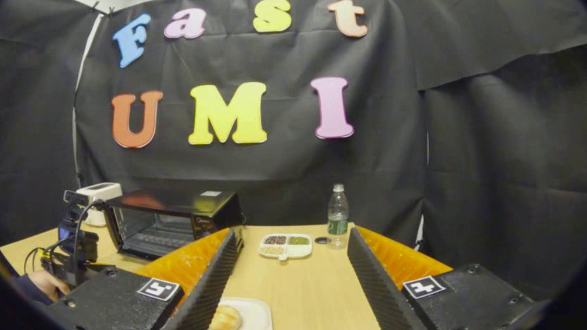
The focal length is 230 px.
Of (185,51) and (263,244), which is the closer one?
(263,244)

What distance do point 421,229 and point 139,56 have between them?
175.8 centimetres

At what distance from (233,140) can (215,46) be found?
1.739 ft

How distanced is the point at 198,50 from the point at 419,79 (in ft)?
3.546

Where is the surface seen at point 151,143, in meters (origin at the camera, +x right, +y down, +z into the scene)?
(-0.663, -0.100, 0.907)

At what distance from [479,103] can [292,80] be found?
777mm

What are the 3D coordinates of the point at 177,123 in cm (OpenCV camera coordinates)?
(-52.4, -20.3, 91.4)

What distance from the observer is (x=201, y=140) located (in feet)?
3.042

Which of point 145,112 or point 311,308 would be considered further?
point 145,112

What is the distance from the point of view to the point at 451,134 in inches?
28.86

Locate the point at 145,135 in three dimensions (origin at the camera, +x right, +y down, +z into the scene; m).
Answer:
(-0.699, -0.142, 0.902)

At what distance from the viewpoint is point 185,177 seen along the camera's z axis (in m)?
0.926

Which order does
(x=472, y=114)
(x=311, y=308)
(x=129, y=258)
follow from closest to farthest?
1. (x=311, y=308)
2. (x=129, y=258)
3. (x=472, y=114)

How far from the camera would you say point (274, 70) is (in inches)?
36.74

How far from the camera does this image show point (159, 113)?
0.903 m

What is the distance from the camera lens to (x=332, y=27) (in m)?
0.916

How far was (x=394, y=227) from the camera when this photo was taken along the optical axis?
954 mm

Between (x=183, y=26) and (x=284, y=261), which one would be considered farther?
(x=183, y=26)

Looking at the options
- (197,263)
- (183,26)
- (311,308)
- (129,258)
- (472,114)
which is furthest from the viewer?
(183,26)

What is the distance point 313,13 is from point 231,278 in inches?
50.87

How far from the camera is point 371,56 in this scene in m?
0.903

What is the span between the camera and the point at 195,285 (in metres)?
0.085

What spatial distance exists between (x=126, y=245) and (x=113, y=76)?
3.345 ft
